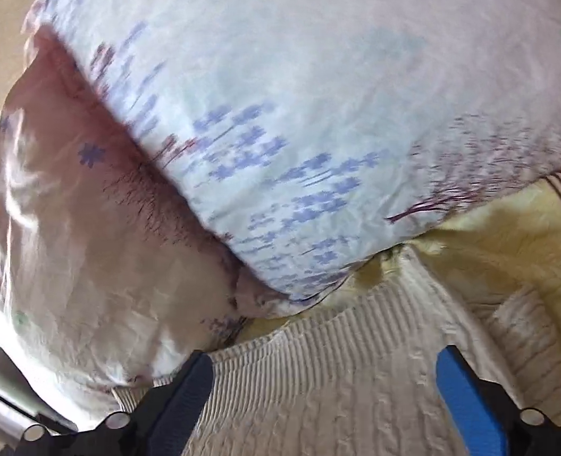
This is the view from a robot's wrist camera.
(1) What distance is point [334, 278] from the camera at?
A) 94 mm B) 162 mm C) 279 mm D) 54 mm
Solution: C
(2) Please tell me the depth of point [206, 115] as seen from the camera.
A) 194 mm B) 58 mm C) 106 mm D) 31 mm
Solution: A
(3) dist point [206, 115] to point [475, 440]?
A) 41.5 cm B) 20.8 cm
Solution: B
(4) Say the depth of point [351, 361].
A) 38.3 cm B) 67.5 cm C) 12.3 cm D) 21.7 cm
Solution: D
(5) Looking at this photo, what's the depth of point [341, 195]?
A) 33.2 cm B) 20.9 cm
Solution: B
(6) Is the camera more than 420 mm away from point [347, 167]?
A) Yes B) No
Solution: B
